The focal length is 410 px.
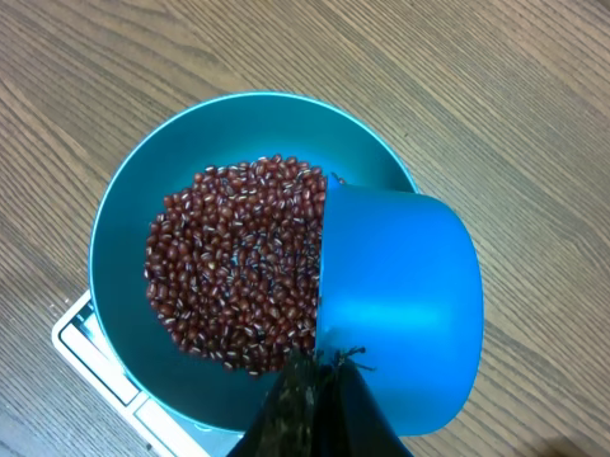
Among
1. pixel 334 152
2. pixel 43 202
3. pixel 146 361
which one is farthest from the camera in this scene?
pixel 43 202

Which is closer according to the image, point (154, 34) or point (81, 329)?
point (81, 329)

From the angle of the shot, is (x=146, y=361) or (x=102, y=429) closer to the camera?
(x=146, y=361)

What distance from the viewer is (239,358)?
244mm

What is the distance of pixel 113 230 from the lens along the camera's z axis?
21.6 centimetres

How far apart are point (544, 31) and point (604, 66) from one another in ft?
0.186

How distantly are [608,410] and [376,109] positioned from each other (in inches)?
11.29

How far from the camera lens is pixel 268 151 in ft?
0.849

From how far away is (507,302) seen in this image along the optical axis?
301 millimetres

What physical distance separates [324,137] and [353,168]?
0.99 inches

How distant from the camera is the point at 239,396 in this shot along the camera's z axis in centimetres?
22.3

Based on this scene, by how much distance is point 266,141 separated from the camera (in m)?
0.250

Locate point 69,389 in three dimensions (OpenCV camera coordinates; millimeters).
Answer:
(-164, 112, 297)

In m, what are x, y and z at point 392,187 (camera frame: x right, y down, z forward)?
(0.047, -0.022, 0.219)

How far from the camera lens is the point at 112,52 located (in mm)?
319

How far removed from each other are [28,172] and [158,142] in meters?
0.160

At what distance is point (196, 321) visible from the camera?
243 millimetres

